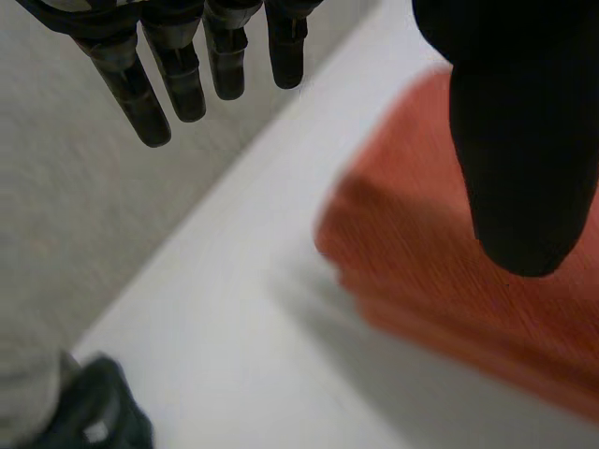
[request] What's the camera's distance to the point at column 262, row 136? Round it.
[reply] About 69 cm
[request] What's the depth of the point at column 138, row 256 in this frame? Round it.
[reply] About 64 cm
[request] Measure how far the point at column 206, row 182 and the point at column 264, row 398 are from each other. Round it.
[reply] About 48 cm
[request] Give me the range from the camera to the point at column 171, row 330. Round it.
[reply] About 40 cm
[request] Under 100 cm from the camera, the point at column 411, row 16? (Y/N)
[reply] Y
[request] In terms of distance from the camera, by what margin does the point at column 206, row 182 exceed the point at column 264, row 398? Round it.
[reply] About 42 cm
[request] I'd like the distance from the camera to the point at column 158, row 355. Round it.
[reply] About 38 cm
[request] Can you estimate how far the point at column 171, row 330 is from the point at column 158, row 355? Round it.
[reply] About 3 cm
